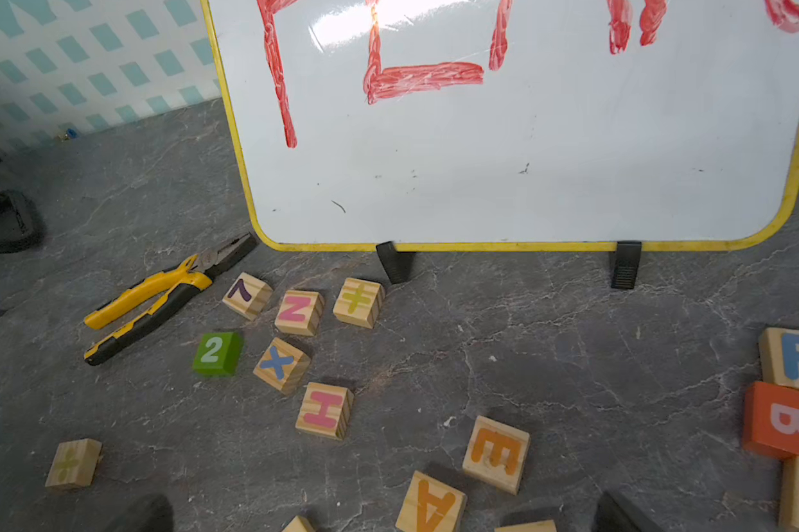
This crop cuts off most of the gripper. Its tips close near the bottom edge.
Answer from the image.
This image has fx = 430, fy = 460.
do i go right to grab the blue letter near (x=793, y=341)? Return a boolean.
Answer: true
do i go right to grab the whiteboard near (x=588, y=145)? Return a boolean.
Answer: true
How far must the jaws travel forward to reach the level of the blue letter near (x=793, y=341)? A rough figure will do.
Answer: 5 inches
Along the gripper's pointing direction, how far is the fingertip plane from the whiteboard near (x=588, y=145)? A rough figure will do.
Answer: 8 inches
